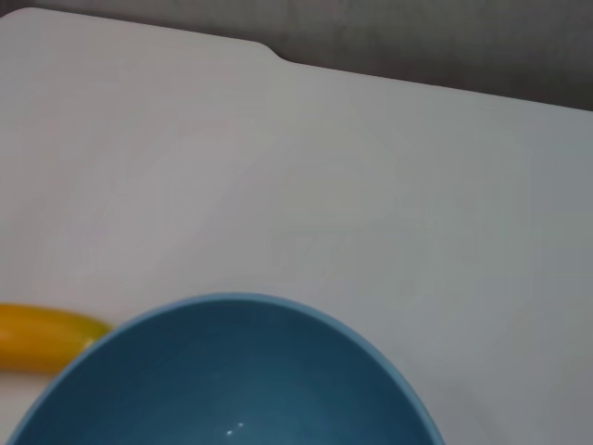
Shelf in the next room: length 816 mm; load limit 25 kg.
- From the camera's point of view, which is nearer: point x=242, y=224 or the banana @ x=43, y=336?
= banana @ x=43, y=336
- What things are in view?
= A blue bowl and a yellow-orange object with a greenish tip are on a white surface, with a grey area behind.
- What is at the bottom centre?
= A blue bowl
- Is point x=221, y=147 out past 100 cm from the camera? True or false?
= False.
- What's the as-the-crow-flies distance from the banana @ x=43, y=336 to point x=116, y=102? Give it in centimetres. Just the number.
= 30.2
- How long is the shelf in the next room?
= The shelf in the next room is 816 mm long.
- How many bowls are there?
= Just one
